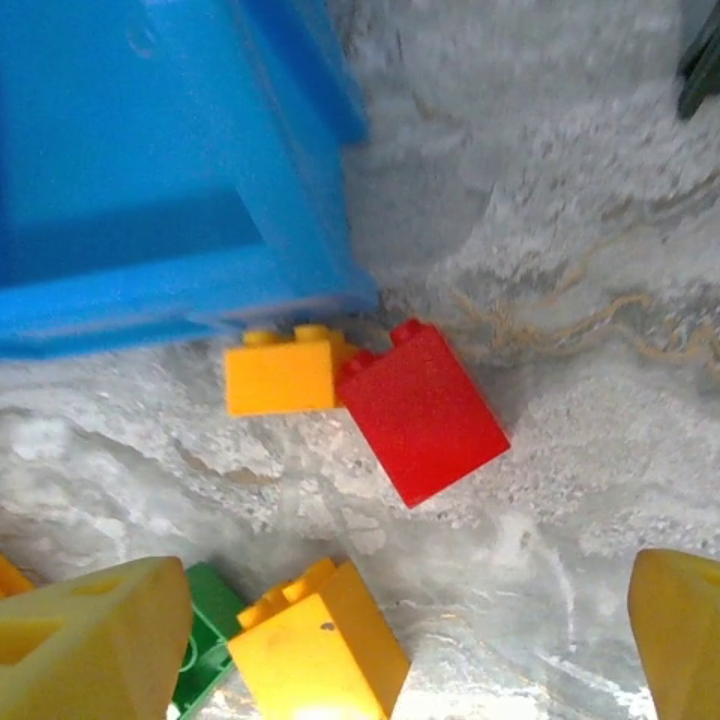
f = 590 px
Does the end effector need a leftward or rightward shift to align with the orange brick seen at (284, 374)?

Relative to the gripper, the orange brick seen at (284, 374) is on the left.

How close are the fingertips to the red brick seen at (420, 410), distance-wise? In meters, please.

Measured at the fingertips, my distance to the red brick seen at (420, 410) is 0.067m.

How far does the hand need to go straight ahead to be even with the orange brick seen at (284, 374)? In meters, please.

The axial distance from the jaws to the orange brick seen at (284, 374) is 0.074m.

